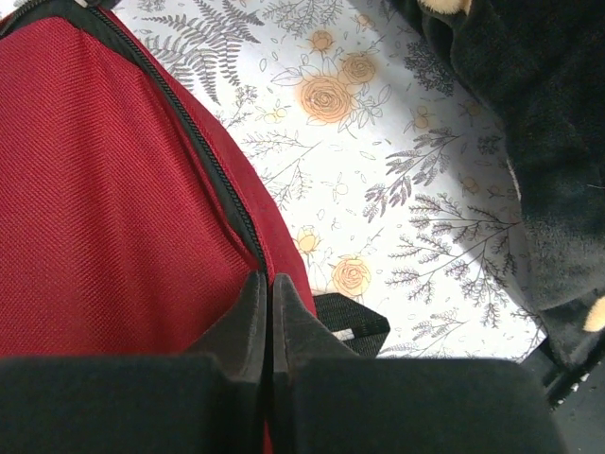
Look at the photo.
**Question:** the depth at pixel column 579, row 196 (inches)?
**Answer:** It's 9.2 in away.

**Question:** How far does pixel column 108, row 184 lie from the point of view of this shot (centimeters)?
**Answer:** Pixel column 108, row 184 sits about 15.3 cm away.

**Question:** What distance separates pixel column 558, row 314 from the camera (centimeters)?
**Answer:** I'd say 27.7 cm.

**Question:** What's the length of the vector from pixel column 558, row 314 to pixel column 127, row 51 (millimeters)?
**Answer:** ~298 mm

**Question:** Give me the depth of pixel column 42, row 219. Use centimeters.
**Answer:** It's roughly 14.9 cm from the lens.

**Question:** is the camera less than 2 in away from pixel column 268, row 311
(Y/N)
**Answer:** N.

